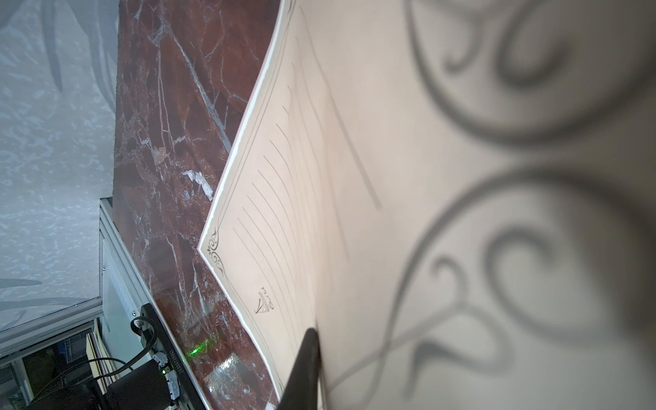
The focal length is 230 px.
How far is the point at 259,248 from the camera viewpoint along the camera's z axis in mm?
181

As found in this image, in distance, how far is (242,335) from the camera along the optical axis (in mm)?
217

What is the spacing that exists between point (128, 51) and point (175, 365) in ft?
1.219

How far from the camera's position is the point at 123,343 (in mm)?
483

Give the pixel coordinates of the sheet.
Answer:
[284, 213]

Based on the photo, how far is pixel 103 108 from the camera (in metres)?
0.349

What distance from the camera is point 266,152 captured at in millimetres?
163

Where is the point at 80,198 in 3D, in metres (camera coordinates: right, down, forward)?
(-0.420, -0.013, 0.403)

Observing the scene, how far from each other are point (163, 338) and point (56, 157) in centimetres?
30.1

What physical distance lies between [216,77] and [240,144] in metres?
0.054

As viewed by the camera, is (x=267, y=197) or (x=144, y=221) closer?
(x=267, y=197)

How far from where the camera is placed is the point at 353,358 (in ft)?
0.366

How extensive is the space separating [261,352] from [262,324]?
29 mm

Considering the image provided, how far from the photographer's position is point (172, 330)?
320 millimetres

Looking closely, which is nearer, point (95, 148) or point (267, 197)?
point (267, 197)

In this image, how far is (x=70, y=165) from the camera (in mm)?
364

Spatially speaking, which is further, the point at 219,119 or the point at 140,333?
the point at 140,333

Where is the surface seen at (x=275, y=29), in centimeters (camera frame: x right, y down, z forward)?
(-2.7, -10.1, 14.1)
